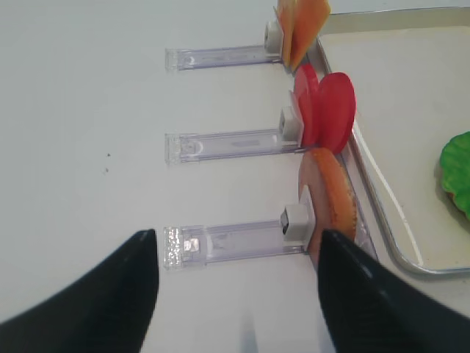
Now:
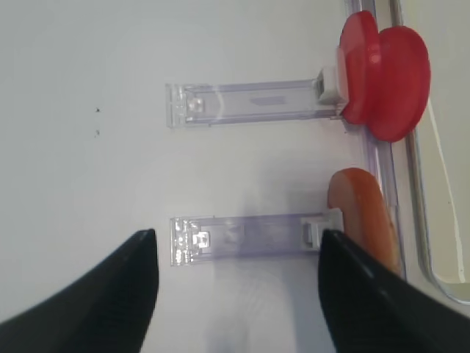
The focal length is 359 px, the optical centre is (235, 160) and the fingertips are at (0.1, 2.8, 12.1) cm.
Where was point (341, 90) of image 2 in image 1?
[297, 119]
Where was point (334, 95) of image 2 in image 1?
[293, 126]
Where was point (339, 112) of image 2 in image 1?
[300, 143]
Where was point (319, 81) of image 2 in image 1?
[282, 121]
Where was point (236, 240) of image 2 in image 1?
[224, 246]
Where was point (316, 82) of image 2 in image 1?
[279, 123]
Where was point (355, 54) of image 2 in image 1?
[303, 95]
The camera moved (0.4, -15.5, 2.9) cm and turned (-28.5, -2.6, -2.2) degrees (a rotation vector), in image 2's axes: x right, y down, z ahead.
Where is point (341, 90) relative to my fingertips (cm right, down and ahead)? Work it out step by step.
In image 1: (297, 119)
Lens distortion: small
Without the rotation = (297, 119) rotated by (28.5, 2.6, 2.2) degrees = (335, -89)
Disparity in y = -89 − 90 = -179 px
Pixels from centre = -89 − 160 = -249 px
Depth = (focal length × move down − pixels from centre × move ahead) / disparity = (359 × (-15.5) − (-249) × 2.9) / (-179) = (-5564.5 − (-722.1)) / (-179) = -4842.4 / (-179) = 27.1 cm
Right of the camera = (x − centre x) × depth / focal length = (341 − 235) × 27.1 / 359 = 8.0 cm
Down from the camera = (y − centre y) × depth / focal length = (90 − 160) × 27.1 / 359 = -5.3 cm
Offset = (right, down, depth) − fingertips = (8.0, -5.3, 27.1) − (0.1, 2.8, 12.1) = (7.9, -8.1, 15.0) cm
Between the fingers? no
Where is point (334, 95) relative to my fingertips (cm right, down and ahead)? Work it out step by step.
In image 1: (293, 126)
Lens distortion: small
Without the rotation = (293, 126) rotated by (28.5, 2.6, 2.2) degrees = (329, -79)
Disparity in y = -79 − 95 = -174 px
Pixels from centre = -79 − 160 = -239 px
Depth = (focal length × move down − pixels from centre × move ahead) / disparity = (359 × (-15.5) − (-239) × 2.9) / (-174) = (-5564.5 − (-693.1)) / (-174) = -4871.4 / (-174) = 28.0 cm
Right of the camera = (x − centre x) × depth / focal length = (334 − 235) × 28.0 / 359 = 7.7 cm
Down from the camera = (y − centre y) × depth / focal length = (95 − 160) × 28.0 / 359 = -5.1 cm
Offset = (right, down, depth) − fingertips = (7.7, -5.1, 28.0) − (0.1, 2.8, 12.1) = (7.6, -7.9, 15.9) cm
Between the fingers? no
